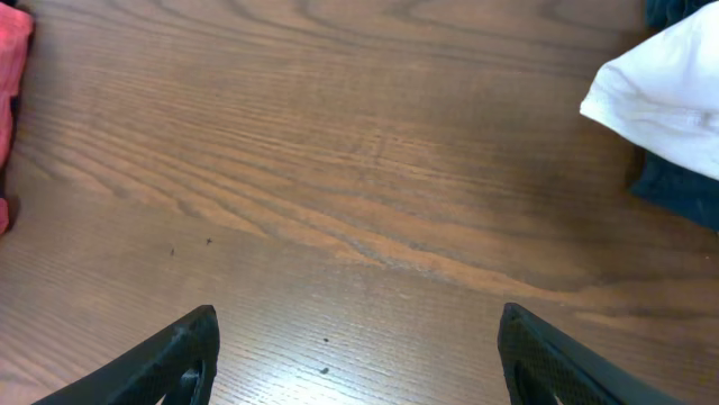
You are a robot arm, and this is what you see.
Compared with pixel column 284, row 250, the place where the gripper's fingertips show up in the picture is lower.
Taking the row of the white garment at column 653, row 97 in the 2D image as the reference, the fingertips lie below it.
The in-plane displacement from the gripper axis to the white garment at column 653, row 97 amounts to 190 millimeters to the right and 35 millimeters up.
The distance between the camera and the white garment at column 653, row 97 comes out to 232 millimeters.
